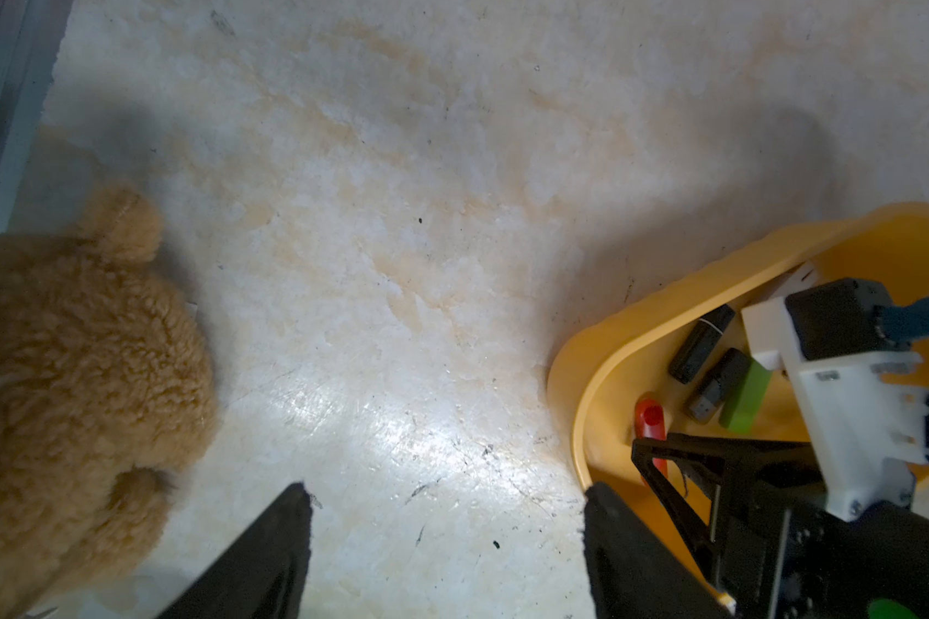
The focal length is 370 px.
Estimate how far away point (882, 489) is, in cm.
14.1
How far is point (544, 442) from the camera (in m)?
0.25
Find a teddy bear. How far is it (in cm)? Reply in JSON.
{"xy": [58, 361], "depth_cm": 13.6}
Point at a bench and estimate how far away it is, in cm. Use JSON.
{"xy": [400, 245], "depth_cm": 22.2}
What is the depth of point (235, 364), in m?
0.22
